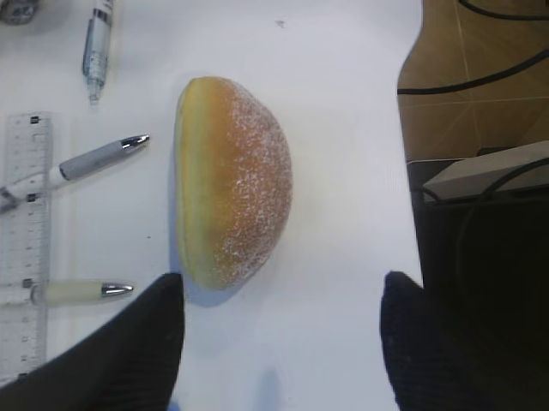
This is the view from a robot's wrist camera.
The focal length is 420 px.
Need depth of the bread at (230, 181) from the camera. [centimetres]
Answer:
I'd estimate 20.3 centimetres.
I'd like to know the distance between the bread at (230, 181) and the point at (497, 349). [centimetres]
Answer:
I get 14.3 centimetres.
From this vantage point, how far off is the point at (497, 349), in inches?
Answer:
It's about 3.2 inches away.
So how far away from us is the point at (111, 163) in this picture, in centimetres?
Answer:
Looks like 27.0 centimetres.
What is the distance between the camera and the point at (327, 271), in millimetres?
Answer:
The camera is 250 millimetres from the point at (327, 271).
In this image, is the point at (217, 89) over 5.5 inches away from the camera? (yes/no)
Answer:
Yes
